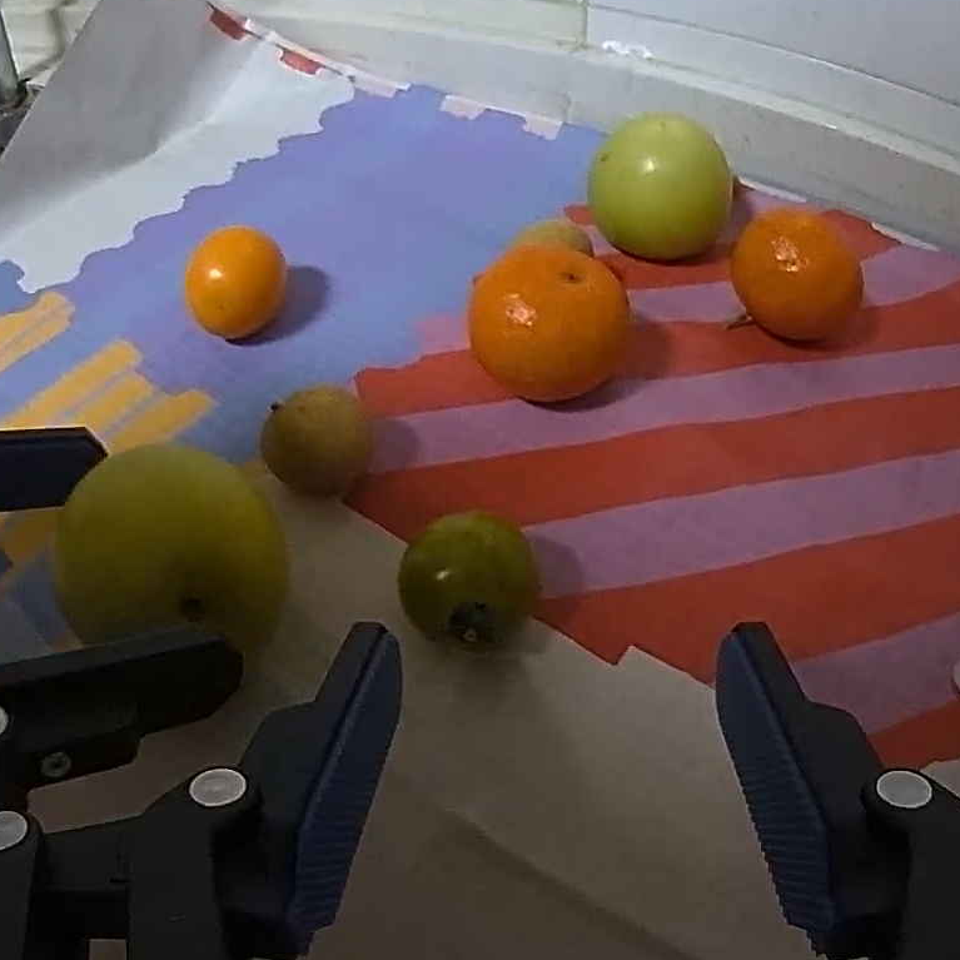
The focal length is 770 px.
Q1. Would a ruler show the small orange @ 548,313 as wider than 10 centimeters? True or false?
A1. False

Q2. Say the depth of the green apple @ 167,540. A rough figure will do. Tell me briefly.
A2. Looks like 12 centimeters.

